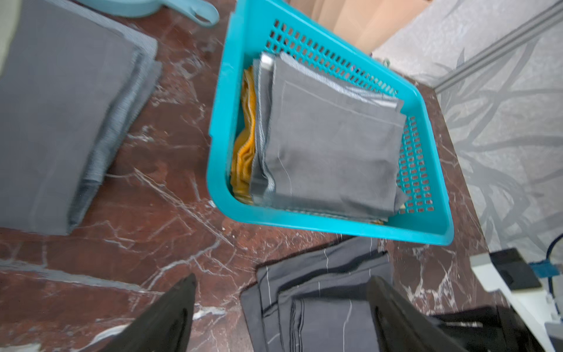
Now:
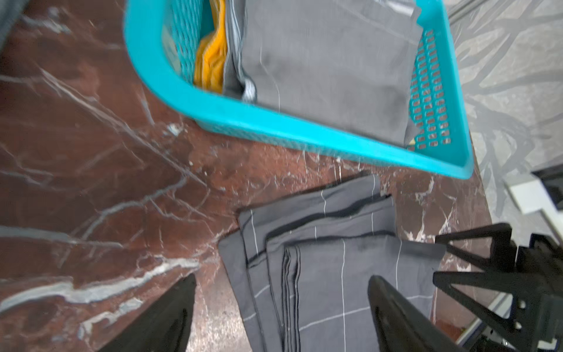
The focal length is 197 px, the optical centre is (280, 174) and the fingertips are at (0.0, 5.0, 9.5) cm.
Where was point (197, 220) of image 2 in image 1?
[225, 275]
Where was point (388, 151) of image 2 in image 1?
[375, 230]
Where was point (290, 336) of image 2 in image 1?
out of view
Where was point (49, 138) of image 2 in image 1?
[135, 215]
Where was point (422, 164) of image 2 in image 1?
[403, 236]
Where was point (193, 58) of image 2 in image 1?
[231, 155]
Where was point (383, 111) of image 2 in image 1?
[375, 183]
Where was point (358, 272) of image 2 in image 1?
[356, 327]
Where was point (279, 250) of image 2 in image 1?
[288, 302]
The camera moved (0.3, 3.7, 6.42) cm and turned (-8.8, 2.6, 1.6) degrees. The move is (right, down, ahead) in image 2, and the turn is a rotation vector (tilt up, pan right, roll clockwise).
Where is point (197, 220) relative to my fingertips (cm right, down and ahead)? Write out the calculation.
Same point in image 1: (225, 275)
Lens distortion: small
With the camera's turn undone = (225, 275) rotated by (8.8, -2.6, -1.6) degrees = (221, 242)
Parallax in x = 221 - 197 = 24 px
Pixels from centre = 221 - 280 = -59 px
Depth = (focal length * move right - pixels from centre * move ahead) / parallax = (197 * 0.3 - (-59) * 6.42) / 24 = (59.1 - (-378.78)) / 24 = 437.88 / 24 = 18.2 cm
Right of the camera ≈ -7.7 cm
Down from the camera ≈ 3.9 cm
From the fingertips = (right, down, depth) - fingertips = (-7.7, 3.9, 18.2) - (0.0, 5.0, 9.5) = (-7.7, -1.1, 8.7) cm
Between the fingers? no
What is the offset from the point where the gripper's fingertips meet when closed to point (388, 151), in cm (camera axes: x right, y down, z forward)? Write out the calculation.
Same point in image 1: (375, 230)
Lens distortion: small, but non-square pixels can throw off triangulation
Depth ≈ 16.5 cm
Right of the camera = (x - centre x) * depth / focal length = (388 - 280) * 16.5 / 197 = 9.0 cm
Down from the camera = (y - centre y) * depth / focal length = (151 - 174) * 16.5 / 197 = -1.9 cm
From the fingertips = (right, down, depth) - fingertips = (9.0, -1.9, 16.5) - (0.0, 5.0, 9.5) = (9.0, -6.9, 7.0) cm
Between the fingers? no
